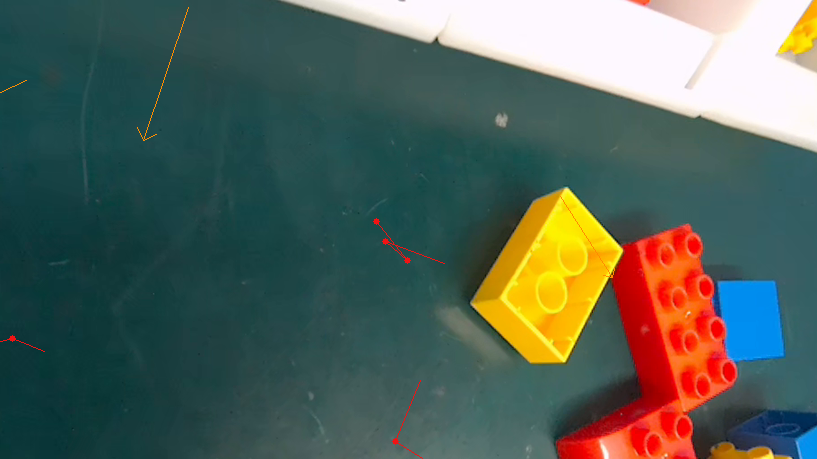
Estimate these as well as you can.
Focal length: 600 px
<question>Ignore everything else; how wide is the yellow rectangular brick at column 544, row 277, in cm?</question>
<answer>3.7 cm</answer>
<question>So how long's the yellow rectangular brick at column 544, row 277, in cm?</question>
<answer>5.2 cm</answer>
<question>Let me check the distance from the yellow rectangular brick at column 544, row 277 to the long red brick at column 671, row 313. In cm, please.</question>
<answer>6.4 cm</answer>
